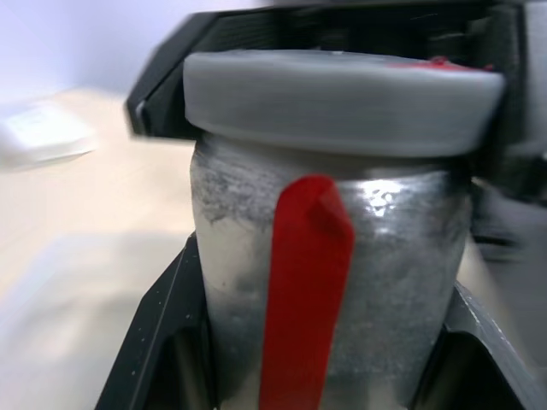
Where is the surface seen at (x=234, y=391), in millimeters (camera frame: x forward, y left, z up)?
(63, 7, -35)

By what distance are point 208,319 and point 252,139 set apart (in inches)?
1.32

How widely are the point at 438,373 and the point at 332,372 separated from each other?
0.84 inches

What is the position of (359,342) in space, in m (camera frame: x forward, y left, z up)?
(0.055, -0.014, -0.022)

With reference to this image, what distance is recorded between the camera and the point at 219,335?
61 mm

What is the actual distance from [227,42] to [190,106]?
0.03 metres

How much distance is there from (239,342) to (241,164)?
0.03 meters

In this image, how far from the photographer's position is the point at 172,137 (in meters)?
0.06

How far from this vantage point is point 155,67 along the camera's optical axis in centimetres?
6.3

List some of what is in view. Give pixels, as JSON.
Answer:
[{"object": "greyish translucent jar", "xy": [330, 289]}]

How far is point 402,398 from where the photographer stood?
0.201ft

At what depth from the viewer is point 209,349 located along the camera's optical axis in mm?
62

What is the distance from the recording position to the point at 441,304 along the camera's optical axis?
0.06 metres

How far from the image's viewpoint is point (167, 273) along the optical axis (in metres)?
0.07

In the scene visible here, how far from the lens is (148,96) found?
0.06 m
